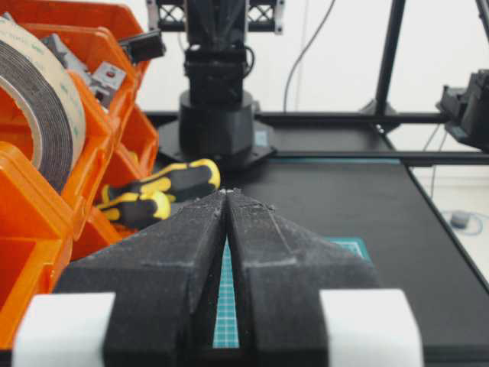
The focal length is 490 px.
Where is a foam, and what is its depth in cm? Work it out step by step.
Pixel: (46, 106)
Opposite edges: (19, 108), (74, 85)
Span in the image = sqrt((74 - 19)^2 + (108 - 85)^2) = 60 px
True span ≈ 3.0 cm
Depth = focal length * true span / span in the image = 490 * 3.0 / 60 = 24.5 cm
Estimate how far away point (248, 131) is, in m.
0.788
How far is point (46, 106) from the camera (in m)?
0.239
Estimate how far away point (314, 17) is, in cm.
174.8
